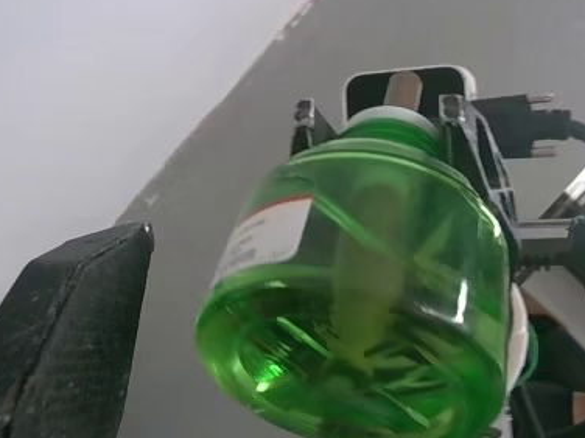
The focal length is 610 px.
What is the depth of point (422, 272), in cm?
8.7
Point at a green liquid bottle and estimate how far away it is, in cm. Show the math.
Position in the image: (353, 325)
Edge pixels: (219, 268), (508, 287)
Size in pixels = √((508 − 219)² + (287 − 268)²) = 290 px
Real size ≈ 4.5 cm
Distance from the camera = focal length × real size / size in pixels = 610 × 4.5 / 290 = 9.5 cm
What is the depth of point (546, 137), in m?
0.210
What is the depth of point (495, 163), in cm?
16.0
